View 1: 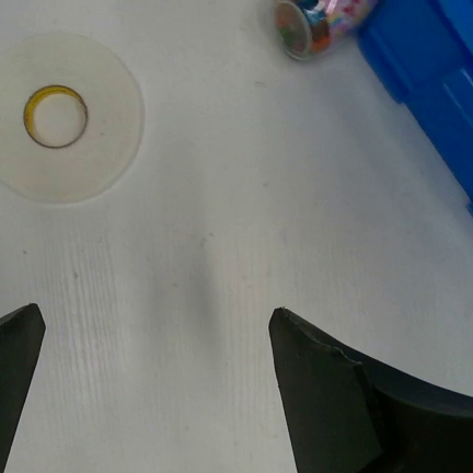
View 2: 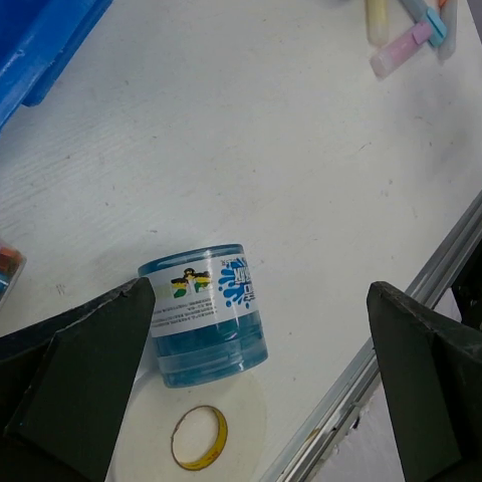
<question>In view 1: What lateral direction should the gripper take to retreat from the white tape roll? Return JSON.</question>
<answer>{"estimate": "right"}</answer>
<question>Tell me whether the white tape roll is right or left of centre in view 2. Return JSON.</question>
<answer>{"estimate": "left"}</answer>
